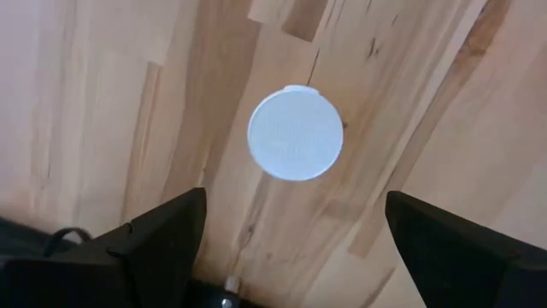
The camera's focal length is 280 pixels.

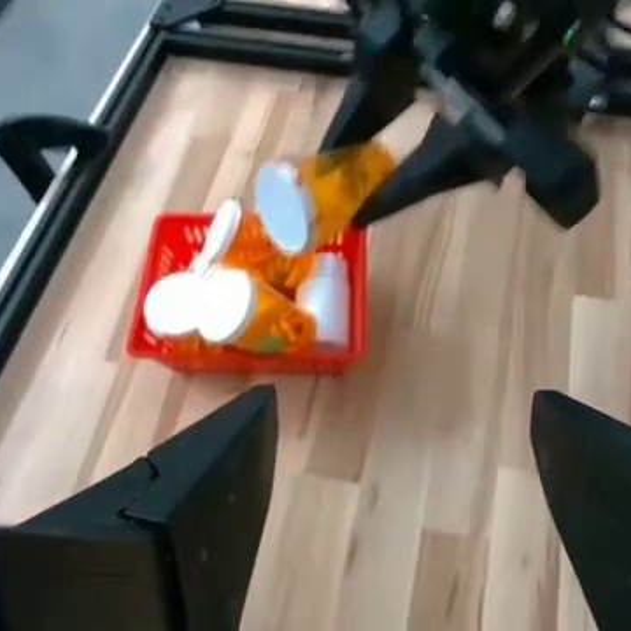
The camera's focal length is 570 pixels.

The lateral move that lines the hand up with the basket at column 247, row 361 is 3.5 inches to the left.
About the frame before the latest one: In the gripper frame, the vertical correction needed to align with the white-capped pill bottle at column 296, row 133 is 0.8 inches up.
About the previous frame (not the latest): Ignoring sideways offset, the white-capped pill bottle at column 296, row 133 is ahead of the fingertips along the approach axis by 1.2 inches.
